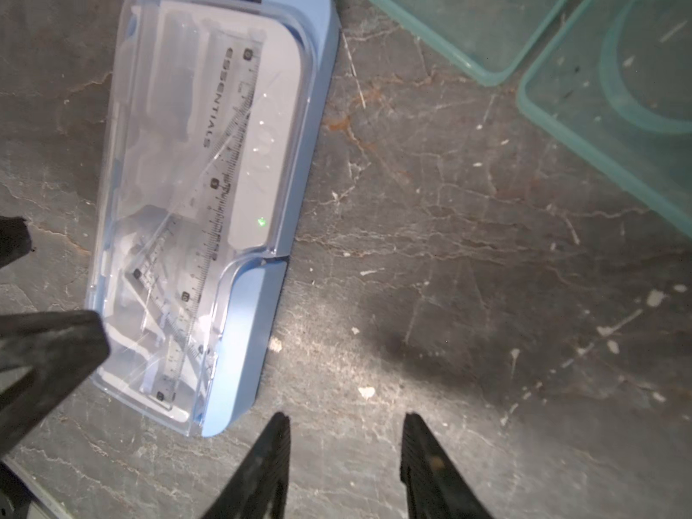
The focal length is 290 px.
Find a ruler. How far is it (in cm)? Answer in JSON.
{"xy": [173, 273], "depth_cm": 14.1}
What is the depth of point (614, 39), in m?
0.098
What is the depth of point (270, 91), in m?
0.113
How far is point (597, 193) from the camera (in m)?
0.103
